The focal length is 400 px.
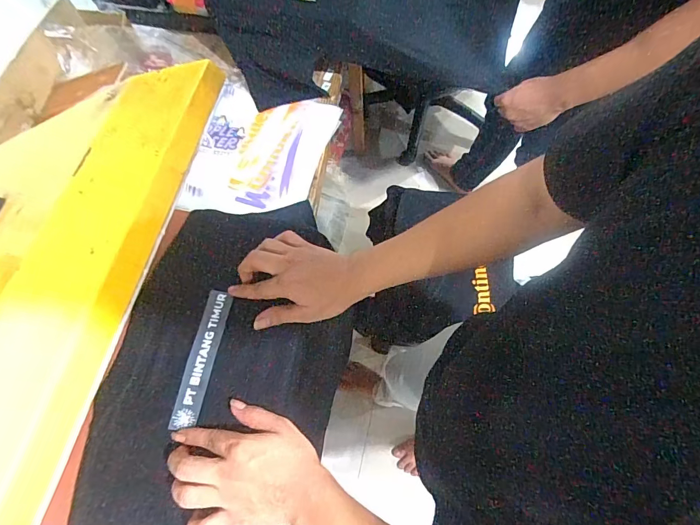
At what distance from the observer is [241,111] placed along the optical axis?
0.826 meters

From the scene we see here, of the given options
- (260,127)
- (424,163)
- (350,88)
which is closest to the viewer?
(260,127)

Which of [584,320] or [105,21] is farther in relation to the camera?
[105,21]

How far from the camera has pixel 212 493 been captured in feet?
1.300

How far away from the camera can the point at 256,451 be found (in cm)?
40.2

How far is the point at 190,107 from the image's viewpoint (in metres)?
0.320

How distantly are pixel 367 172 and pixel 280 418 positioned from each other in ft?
4.332

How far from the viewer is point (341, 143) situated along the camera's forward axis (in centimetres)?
150.0

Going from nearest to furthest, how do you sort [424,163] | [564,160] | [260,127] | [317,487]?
1. [564,160]
2. [317,487]
3. [260,127]
4. [424,163]

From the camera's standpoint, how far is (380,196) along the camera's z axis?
167.5 centimetres

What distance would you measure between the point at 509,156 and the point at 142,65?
103.9cm

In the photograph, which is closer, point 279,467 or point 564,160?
point 564,160

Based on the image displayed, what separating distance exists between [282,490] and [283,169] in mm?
554

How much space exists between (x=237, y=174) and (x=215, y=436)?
1.594 ft

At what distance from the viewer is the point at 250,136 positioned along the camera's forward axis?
0.795 m

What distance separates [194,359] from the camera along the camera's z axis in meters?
0.483

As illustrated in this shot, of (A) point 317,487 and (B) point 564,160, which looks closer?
(B) point 564,160

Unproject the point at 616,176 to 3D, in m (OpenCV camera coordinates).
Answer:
(0.238, -0.077, 0.335)

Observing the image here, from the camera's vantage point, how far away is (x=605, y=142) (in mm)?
321

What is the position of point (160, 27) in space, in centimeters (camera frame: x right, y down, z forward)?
(-41.9, -52.5, 92.4)

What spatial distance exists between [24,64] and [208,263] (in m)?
0.549

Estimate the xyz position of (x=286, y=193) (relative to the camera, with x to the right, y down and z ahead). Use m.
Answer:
(-0.116, -0.130, 0.755)

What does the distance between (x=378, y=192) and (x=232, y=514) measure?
139.9 centimetres
